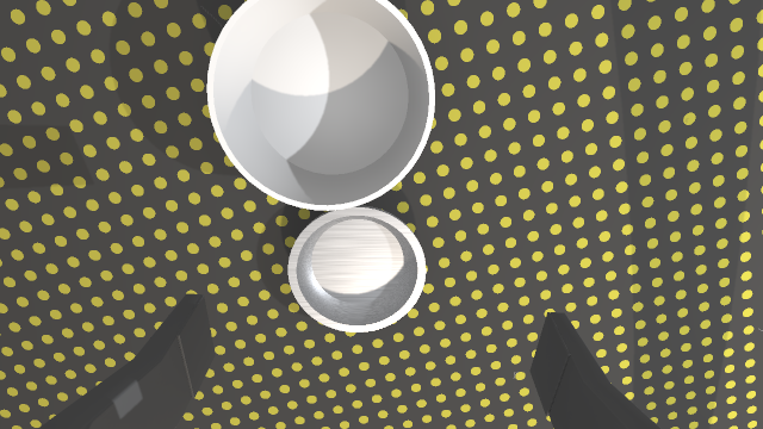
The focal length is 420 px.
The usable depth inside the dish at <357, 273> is 1.5 cm.
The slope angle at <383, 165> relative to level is 81 deg.
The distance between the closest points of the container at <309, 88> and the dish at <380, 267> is 1.1 cm.
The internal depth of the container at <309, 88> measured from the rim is 4.5 cm.
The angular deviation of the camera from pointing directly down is 18 deg.
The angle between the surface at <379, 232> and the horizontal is 2 deg.
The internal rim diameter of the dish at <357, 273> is 7.2 cm.
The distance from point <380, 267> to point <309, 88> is 11.5 cm.
